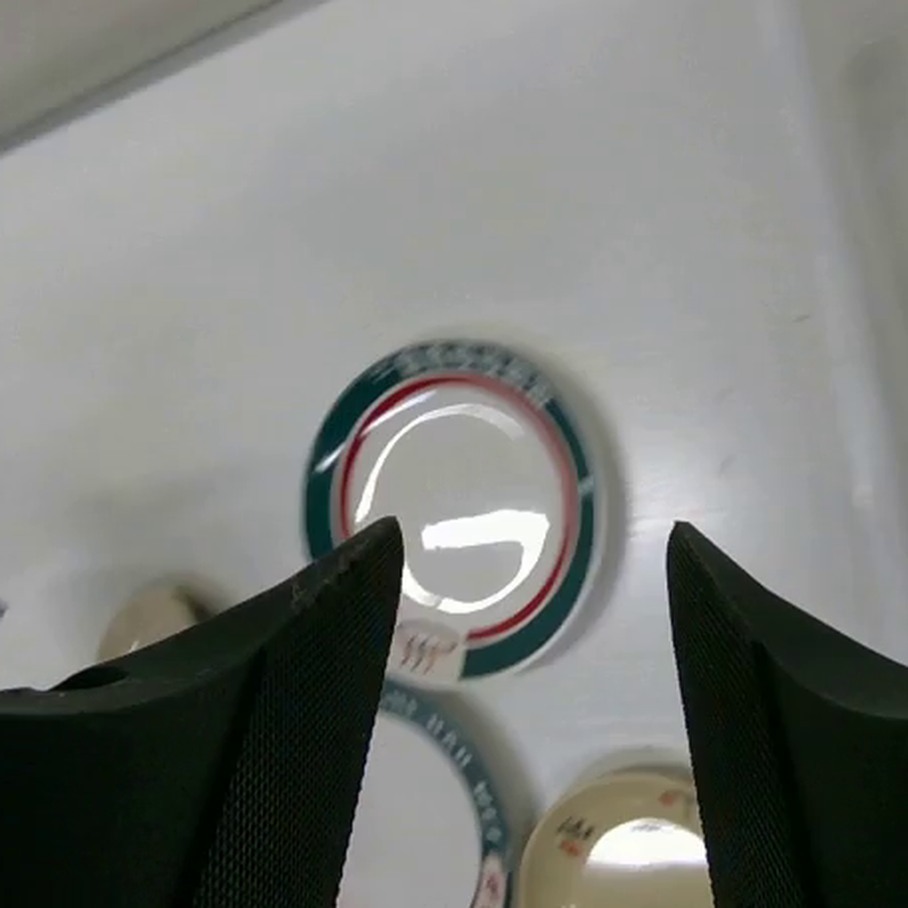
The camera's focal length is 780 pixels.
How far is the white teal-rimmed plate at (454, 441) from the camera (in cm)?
46.0
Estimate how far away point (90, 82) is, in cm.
59.7
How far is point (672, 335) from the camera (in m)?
0.42
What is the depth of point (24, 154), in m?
0.62
